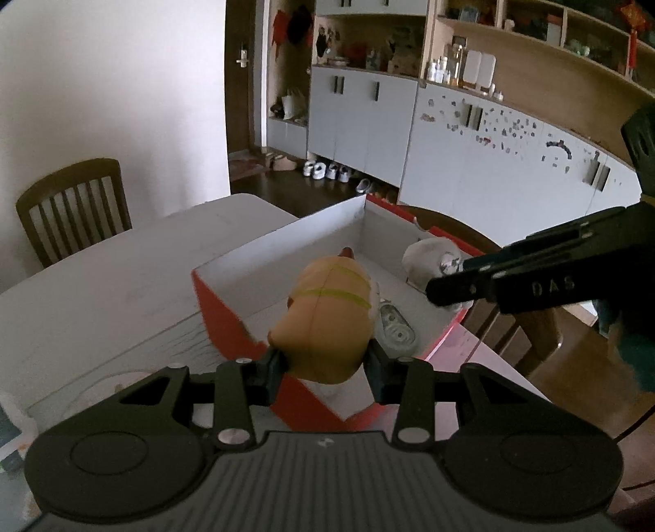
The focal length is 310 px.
Query: From this vantage point, how far off is the red box at (x=216, y=311)? Answer in cm.
Result: 27.9cm.
Query: Measured side to side, is the tan plush toy at (x=327, y=319) larger than 9cm? Write 1 for yes and 0 for no.
Result: 0
Query: Compute the depth of the grey table at (x=101, y=286) in camera coordinates. Answer in cm.
Result: 40.1cm.
Query: Okay, the tan plush toy at (x=327, y=319) versus the tooth plush at (x=425, y=261): which one's closer to the camera?
Result: The tan plush toy.
Query: What is the length of the tan plush toy at (x=327, y=319) at its widest or tallest, whichever is longer? Answer in cm.
Result: 6.5cm.
